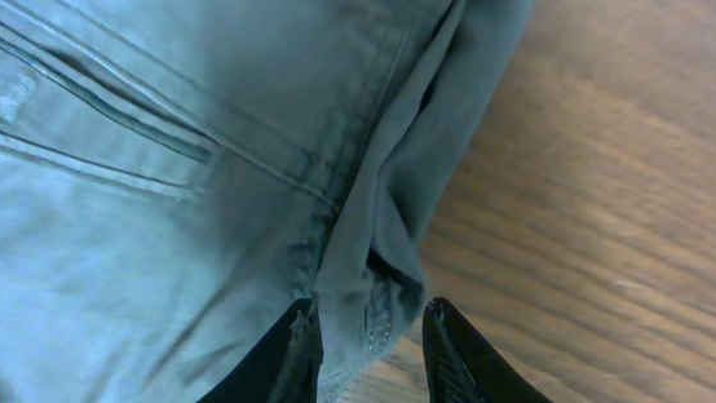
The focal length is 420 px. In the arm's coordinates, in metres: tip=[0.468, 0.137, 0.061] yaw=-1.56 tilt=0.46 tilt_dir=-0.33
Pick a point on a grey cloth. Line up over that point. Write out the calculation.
Grey cloth: pixel (224, 91)
Spot straight below the gripper: (340, 255)
Gap right in the image ≈ -0.043 m
Gap up in the image ≈ 0.060 m
Image right, in the arm's axes = (cos(yaw), sin(yaw)) = (cos(-1.56), sin(-1.56)) = (0.011, -1.000)
Image up, in the arm's axes = (-sin(yaw), cos(yaw)) = (1.000, 0.011)
Move = gap right × image right + gap up × image up = -0.043 × (0.011, -1.000) + 0.060 × (1.000, 0.011) = (0.060, 0.044) m
New position = tip + move = (0.468, 0.137) + (0.060, 0.044) = (0.528, 0.181) m
Distance to move = √(0.060² + 0.044²) = 0.074 m
Lined up already (within 0.02 m)? 0.074 ≥ 0.02, so no
